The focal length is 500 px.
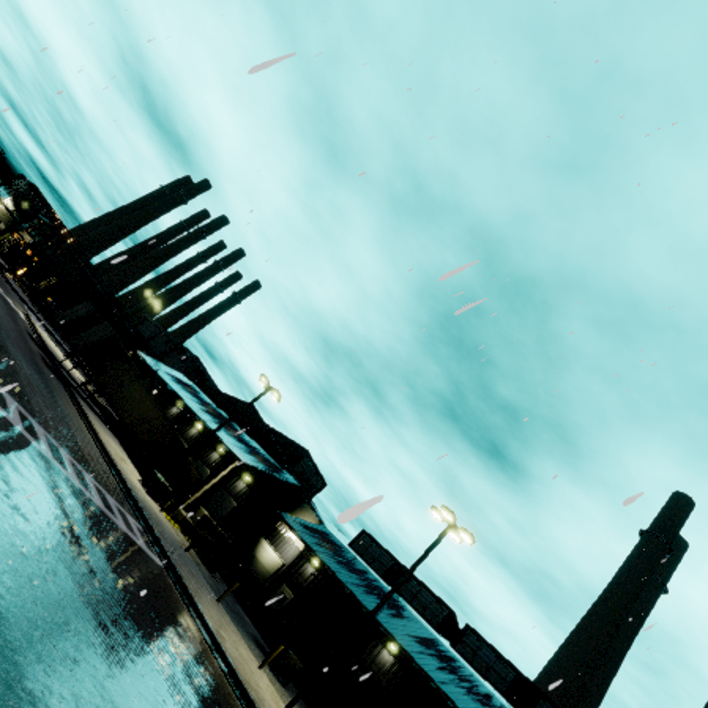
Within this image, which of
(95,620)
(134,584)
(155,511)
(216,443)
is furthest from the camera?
(216,443)

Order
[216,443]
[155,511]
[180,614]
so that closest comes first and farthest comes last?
[180,614], [155,511], [216,443]

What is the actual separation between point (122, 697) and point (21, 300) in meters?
59.7

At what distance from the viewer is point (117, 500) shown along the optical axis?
857 inches

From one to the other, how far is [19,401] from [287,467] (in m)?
25.7

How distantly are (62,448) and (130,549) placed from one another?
15.8 feet

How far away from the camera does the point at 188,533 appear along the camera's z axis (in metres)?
33.7

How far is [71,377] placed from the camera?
40.8 m

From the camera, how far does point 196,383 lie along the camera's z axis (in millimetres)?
55419

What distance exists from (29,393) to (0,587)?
15641 mm

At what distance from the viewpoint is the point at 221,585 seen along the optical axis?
32.6 meters

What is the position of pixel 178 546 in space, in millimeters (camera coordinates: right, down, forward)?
(-8854, 9660, 26389)

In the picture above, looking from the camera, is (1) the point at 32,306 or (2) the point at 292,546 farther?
(1) the point at 32,306

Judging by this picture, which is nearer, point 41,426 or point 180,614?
point 180,614

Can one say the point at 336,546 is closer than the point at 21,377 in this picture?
No

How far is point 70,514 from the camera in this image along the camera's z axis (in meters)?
13.8

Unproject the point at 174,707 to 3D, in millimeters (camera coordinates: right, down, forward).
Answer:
(-3627, 7104, 10692)

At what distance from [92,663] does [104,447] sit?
21.6 m

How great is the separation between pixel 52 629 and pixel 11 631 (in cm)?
125

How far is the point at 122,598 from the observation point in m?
12.7

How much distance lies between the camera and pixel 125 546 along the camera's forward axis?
17032 mm

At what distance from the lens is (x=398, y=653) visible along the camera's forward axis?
114 feet

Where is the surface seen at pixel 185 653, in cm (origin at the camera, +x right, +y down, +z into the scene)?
(-458, 811, 1431)
